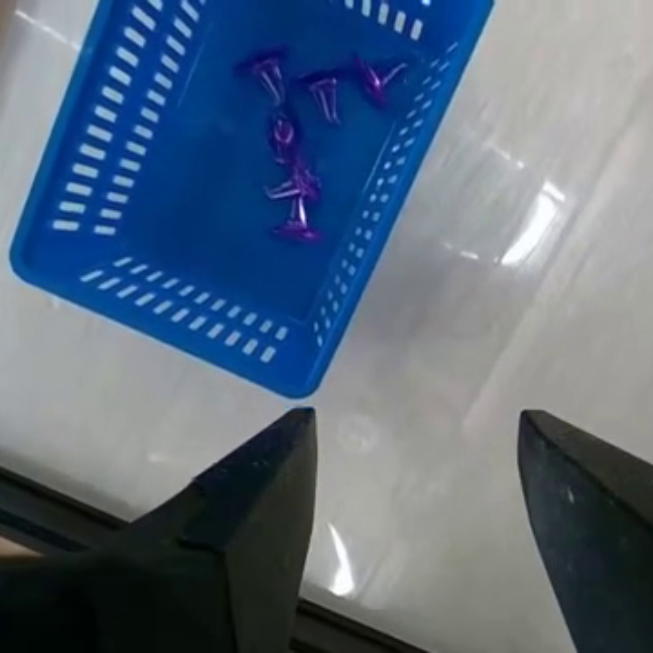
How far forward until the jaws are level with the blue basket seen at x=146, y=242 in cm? 14.5
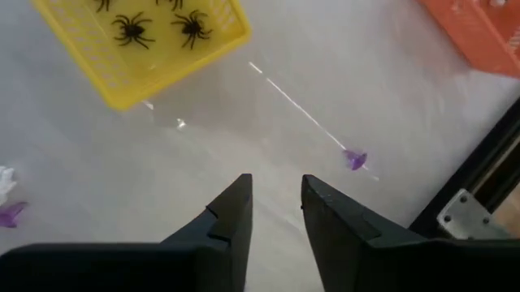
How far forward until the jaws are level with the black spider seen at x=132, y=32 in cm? 14.1
